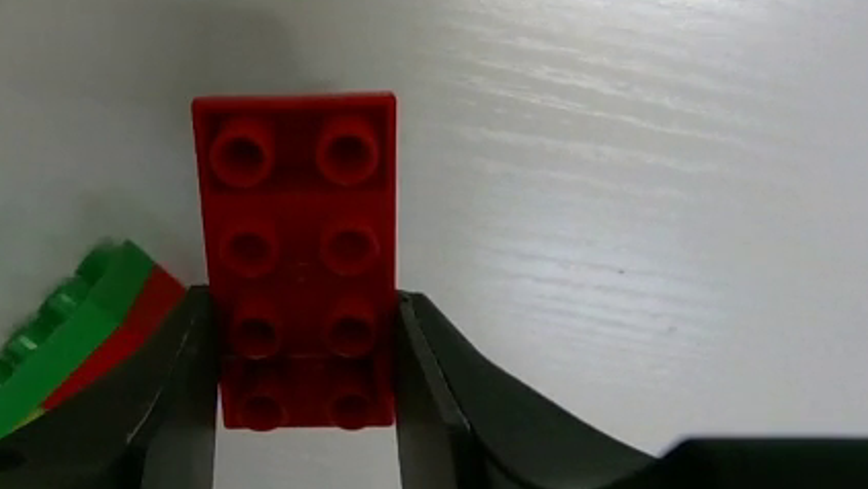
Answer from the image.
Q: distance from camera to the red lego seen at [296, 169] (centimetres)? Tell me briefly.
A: About 13.2 centimetres.
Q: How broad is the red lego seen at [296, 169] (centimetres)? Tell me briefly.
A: 3.1 centimetres or so.
